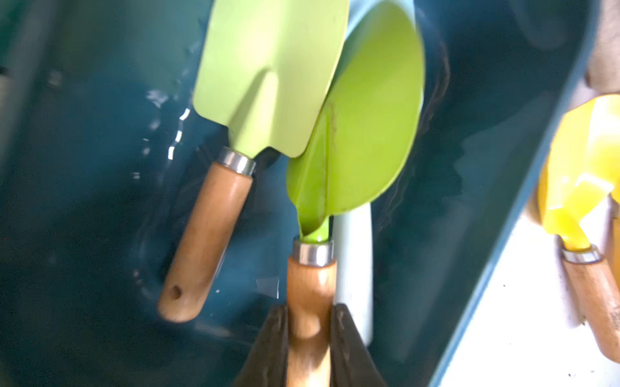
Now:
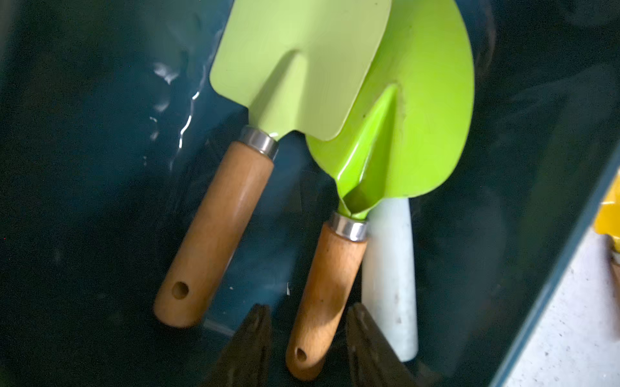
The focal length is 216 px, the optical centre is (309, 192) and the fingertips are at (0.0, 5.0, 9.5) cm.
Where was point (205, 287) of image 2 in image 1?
[196, 291]
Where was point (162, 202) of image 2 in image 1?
[152, 212]
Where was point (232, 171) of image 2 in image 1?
[211, 190]
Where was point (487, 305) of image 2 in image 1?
[435, 302]
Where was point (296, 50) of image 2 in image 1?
[267, 68]
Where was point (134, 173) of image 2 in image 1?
[126, 187]
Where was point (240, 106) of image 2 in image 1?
[220, 125]
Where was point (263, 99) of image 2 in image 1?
[239, 119]
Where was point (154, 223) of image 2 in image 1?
[144, 232]
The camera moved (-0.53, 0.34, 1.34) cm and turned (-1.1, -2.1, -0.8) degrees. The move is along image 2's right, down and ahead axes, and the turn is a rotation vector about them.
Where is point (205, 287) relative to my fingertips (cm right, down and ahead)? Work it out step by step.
Match in image 1: (196, 291)
Lens distortion: small
With the camera's turn undone = (196, 291) rotated by (1.1, 2.1, 0.8) degrees = (205, 283)
Shift in y = 283 - 287 = -4 px, too small to triangulate
Estimated depth: about 8.8 cm
Right of the camera: about -4.2 cm
Down from the camera: about 3.6 cm
From the fingertips = (right, down, depth) - fingertips = (-4.2, 3.6, 8.8) - (0.0, 5.0, 9.5) = (-4.2, -1.4, -0.7) cm
Between the fingers? maybe
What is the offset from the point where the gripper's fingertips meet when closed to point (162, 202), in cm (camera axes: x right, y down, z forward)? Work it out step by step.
Match in image 1: (152, 212)
Lens distortion: small
With the camera's turn undone = (152, 212) rotated by (1.1, 2.1, 0.8) degrees = (164, 205)
Shift in y = 205 - 202 = 3 px, too small to triangulate
Estimated depth: about 10.8 cm
Right of the camera = (x - centre x) * depth / focal length = (162 - 309) * 10.8 / 216 = -7.4 cm
Down from the camera = (y - centre y) * depth / focal length = (202 - 192) * 10.8 / 216 = 0.5 cm
From the fingertips = (right, down, depth) - fingertips = (-7.4, 0.5, 10.8) - (0.0, 5.0, 9.5) = (-7.4, -4.5, 1.3) cm
Between the fingers? no
